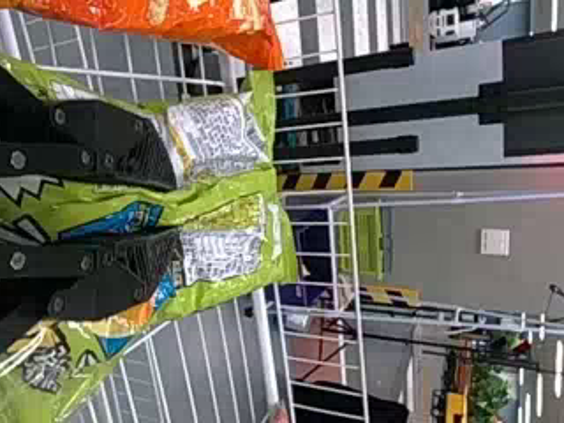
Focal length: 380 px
### Between pixel (455,25) and pixel (215,244), what's closest to the camera?
The nearer one is pixel (215,244).

### Please tell me whether pixel (392,189) or pixel (238,23) is farther from the camera.
Pixel (392,189) is further away.

### What's the depth of pixel (429,64) in this frame? Round it.
Close to 1.8 meters.

### What's the depth of pixel (504,251) in this frame? Round it.
Maybe 1.7 meters.

### How far apart, point to point, are pixel (238,23) and pixel (392,189)? Round it.
Around 1.8 meters, point to point.

